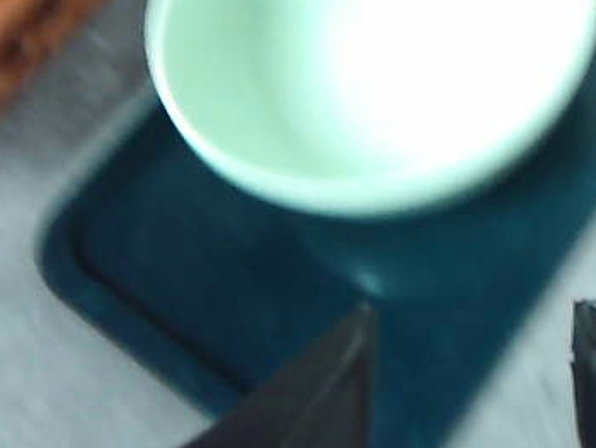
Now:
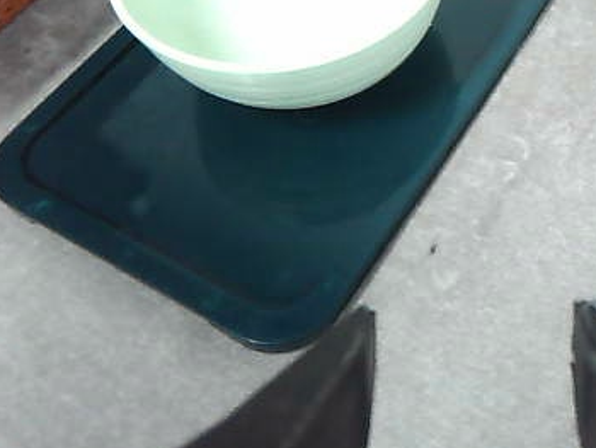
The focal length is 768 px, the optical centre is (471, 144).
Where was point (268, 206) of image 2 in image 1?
hidden
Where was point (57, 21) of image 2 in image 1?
[115, 46]
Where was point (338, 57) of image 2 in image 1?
[433, 185]
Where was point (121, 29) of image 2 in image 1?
hidden
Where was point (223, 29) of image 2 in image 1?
[301, 80]
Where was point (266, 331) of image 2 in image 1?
out of view
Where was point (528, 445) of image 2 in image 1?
out of view
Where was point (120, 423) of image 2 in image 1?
out of view
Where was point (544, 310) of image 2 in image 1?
out of view
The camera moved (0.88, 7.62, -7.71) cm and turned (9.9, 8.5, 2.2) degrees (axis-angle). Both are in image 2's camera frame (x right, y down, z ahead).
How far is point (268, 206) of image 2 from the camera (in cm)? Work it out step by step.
Same point in image 1: hidden, so can't triangulate
Depth ~ 30.3 cm
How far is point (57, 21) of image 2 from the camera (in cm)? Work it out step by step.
Same point in image 1: (115, 46)
Lens distortion: small
Without the rotation = (115, 46) rotated by (-9.9, -8.5, -2.2) degrees = (-34, 194)
Shift in y = 194 - 21 = 173 px
Pixels from centre = 194 - 144 = 50 px
Depth = (focal length * move down - pixels from centre * move ahead) / shift = (768 * 7.62 - 50 * (-7.71)) / 173 = (5852.16 - (-385.5)) / 173 = 6237.66 / 173 = 36.1 cm
